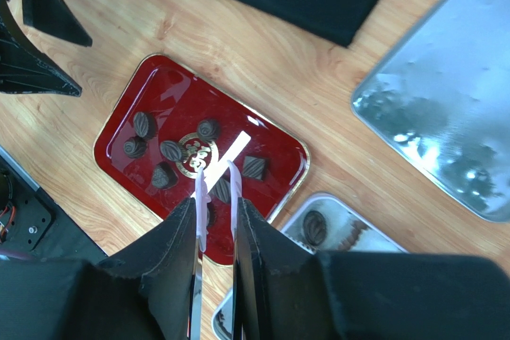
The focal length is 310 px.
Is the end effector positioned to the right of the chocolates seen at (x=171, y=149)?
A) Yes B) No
A)
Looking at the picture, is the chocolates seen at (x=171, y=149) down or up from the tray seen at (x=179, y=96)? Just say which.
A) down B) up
A)
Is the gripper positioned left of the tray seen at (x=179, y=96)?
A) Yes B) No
B)
